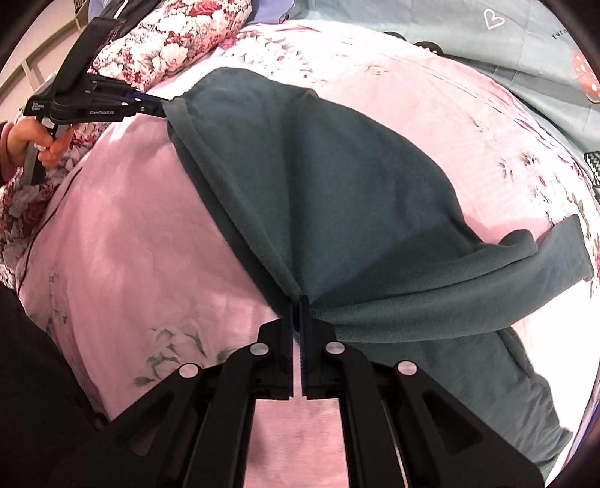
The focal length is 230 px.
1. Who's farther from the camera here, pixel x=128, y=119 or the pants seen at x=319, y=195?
pixel x=128, y=119
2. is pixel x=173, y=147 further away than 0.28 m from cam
no
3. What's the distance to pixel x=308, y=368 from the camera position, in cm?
7.3 cm
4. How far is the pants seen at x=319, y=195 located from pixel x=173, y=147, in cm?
17.2 cm
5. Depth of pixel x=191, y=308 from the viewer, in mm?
137 mm
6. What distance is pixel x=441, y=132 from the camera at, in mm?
202 mm
